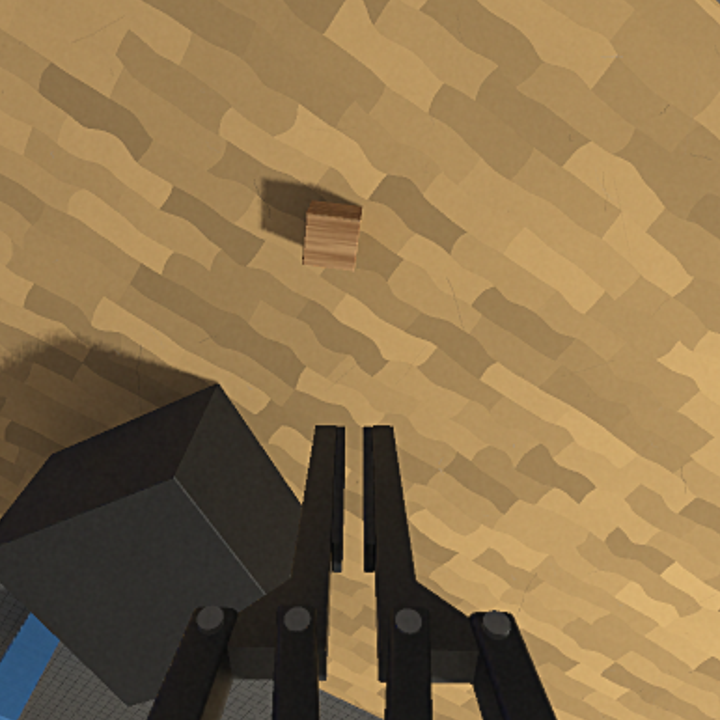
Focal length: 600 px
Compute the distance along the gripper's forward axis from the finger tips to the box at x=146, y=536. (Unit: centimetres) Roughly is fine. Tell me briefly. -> 11 centimeters or so.
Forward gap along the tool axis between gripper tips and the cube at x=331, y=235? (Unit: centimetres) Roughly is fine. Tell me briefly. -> 18 centimeters along the approach axis.
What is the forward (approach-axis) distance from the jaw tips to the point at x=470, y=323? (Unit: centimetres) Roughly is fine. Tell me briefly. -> 20 centimeters more.
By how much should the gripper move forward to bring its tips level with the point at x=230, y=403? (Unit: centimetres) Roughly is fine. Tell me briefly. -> About 20 centimeters, forward only.
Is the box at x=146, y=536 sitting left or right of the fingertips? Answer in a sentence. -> For the box at x=146, y=536, it's left.
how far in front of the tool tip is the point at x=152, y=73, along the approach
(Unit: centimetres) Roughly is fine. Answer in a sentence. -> The point at x=152, y=73 is 21 centimeters ahead.
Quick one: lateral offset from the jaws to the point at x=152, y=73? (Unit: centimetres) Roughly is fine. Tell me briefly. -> Best guess: 11 centimeters to the left.
